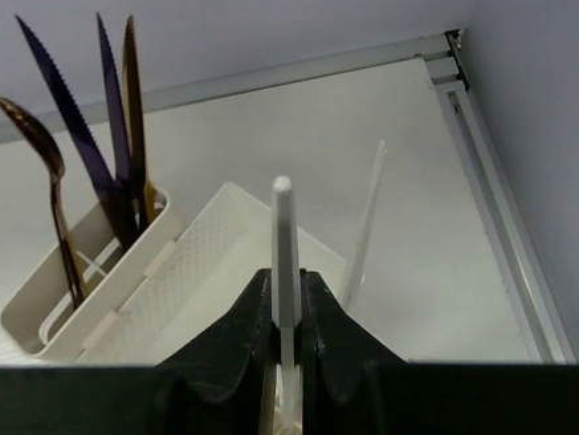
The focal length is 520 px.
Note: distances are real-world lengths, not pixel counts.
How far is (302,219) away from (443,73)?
215 mm

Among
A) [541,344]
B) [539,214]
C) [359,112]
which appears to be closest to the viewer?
[541,344]

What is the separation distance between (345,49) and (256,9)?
0.12 meters

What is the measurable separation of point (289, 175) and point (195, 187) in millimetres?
87

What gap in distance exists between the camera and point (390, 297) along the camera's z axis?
43.7 cm

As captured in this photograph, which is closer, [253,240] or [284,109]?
[253,240]

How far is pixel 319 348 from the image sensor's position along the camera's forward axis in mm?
89

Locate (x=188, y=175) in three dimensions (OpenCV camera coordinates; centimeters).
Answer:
(-9.4, -3.9, 48.5)

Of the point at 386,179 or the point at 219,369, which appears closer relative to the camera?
the point at 219,369

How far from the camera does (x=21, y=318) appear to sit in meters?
0.32

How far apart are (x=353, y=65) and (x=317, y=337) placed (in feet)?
1.54

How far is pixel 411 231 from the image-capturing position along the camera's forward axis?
45.6 centimetres

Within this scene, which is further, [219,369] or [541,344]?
[541,344]

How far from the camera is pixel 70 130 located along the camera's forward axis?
29.5 cm

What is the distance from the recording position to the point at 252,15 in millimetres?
466

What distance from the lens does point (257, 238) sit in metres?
0.45

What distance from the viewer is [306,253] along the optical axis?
0.38m

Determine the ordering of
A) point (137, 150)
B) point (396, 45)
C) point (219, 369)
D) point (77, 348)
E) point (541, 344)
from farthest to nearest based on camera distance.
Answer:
point (396, 45) > point (541, 344) > point (77, 348) > point (137, 150) > point (219, 369)

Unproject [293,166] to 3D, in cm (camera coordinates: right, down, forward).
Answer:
(0.4, -4.7, 48.3)

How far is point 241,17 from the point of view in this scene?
1.531 ft

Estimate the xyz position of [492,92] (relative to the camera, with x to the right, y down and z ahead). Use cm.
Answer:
(19.7, -12.2, 50.3)

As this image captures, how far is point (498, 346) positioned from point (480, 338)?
0.01 meters

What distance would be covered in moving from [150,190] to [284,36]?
0.24 meters
